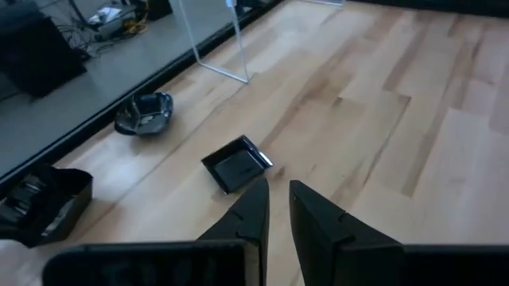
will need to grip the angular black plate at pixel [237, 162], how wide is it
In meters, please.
0.061 metres.
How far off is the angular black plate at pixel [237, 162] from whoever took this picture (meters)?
0.306 metres.
